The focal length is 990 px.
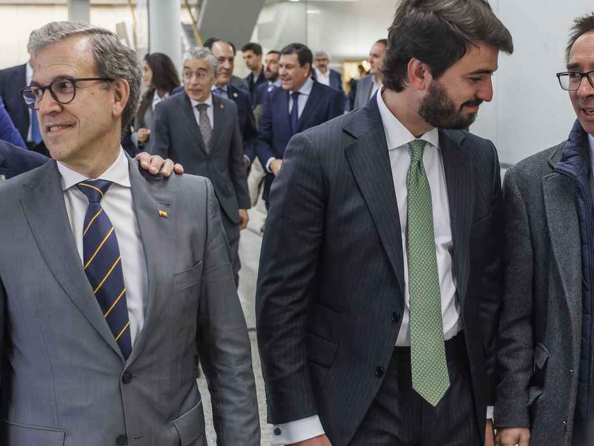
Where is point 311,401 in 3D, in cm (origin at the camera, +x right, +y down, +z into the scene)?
(3, 41, 228)

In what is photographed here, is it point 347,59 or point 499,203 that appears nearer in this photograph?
point 499,203

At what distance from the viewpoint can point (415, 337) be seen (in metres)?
2.22

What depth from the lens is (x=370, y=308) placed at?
2260 mm

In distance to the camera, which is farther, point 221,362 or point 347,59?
point 347,59

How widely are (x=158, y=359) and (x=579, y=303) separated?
1.01m

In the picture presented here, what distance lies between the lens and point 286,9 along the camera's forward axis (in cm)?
2008

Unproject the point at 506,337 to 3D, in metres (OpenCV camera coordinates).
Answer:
(0.51, 0.28, 2.41)

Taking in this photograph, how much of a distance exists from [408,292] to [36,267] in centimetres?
84

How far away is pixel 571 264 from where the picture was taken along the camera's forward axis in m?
2.31

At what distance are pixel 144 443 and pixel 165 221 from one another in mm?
436

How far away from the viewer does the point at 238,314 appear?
2.08 meters

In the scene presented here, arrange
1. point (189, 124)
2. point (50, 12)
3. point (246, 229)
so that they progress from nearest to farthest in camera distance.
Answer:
point (189, 124) → point (246, 229) → point (50, 12)

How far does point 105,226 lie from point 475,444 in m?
1.02

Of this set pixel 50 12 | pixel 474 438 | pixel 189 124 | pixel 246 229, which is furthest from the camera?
pixel 50 12

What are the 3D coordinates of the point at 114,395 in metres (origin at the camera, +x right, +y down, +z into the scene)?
(-0.34, 0.33, 1.85)

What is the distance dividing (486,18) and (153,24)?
42.9ft

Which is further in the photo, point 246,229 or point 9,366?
point 246,229

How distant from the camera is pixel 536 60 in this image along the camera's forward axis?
4.94m

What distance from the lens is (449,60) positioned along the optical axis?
87.1 inches

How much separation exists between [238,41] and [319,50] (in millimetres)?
1774

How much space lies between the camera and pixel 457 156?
2.35 m

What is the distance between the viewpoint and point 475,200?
7.67ft
